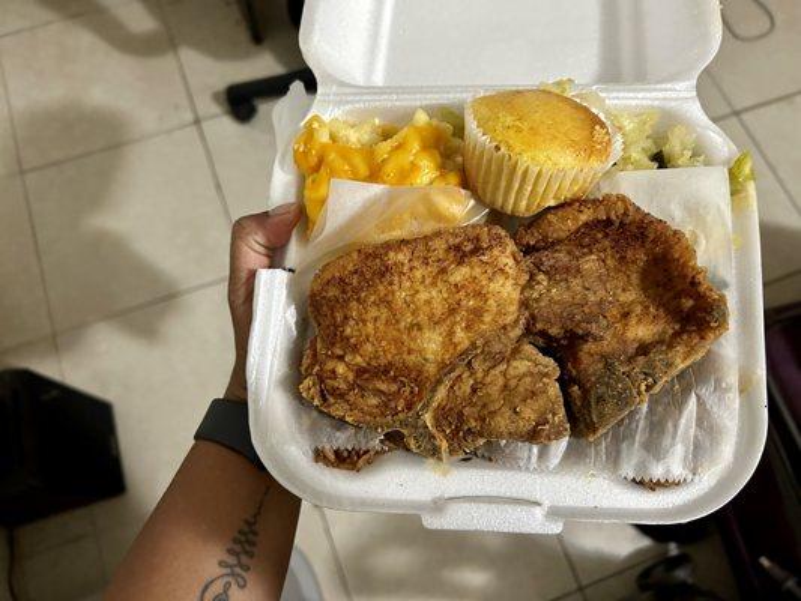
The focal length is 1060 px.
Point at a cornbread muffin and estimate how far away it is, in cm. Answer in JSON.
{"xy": [534, 149], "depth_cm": 46.6}
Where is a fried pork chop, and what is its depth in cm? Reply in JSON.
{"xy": [430, 343], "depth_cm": 45.2}
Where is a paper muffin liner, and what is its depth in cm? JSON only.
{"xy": [523, 175], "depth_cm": 47.1}
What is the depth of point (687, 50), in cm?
53.8
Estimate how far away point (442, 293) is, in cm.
45.8
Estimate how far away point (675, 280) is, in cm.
45.5
